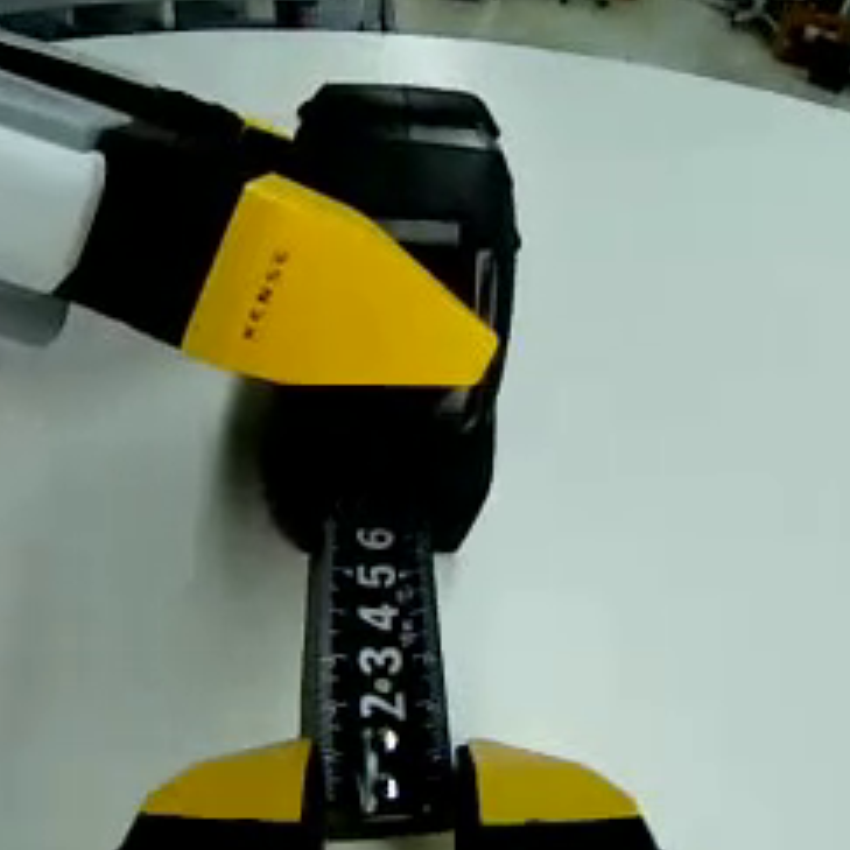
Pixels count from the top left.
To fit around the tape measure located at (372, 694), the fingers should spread 2.5 cm.
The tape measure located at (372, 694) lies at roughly 12.0 cm from the camera.
